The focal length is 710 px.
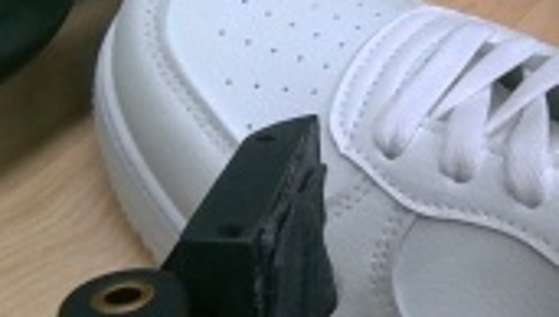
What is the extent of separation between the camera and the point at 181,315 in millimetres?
70

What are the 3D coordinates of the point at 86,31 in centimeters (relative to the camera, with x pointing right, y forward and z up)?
(-6.2, 25.2, 4.2)

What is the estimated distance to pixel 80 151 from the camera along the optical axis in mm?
226

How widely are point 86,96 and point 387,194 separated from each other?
0.395ft

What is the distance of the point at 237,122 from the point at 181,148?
0.016 metres

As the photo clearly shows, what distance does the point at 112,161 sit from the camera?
20.1cm

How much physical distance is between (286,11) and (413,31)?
0.110ft

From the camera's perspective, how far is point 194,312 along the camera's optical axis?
3.02 inches

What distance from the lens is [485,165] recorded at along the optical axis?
14.5 cm

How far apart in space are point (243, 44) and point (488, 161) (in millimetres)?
69

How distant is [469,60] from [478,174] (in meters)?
0.033

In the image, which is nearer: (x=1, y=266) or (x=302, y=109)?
(x=302, y=109)

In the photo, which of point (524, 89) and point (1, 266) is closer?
point (524, 89)

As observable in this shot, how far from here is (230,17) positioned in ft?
0.605

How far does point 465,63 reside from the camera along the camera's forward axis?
0.537 ft

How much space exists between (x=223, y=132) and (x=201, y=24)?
1.20 inches

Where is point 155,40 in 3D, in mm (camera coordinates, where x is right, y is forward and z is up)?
(-29, 183, 29)

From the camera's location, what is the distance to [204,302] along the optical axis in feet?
0.251

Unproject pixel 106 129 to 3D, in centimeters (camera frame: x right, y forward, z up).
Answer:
(-4.4, 19.7, 0.8)

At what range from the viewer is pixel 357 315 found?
15.9 cm
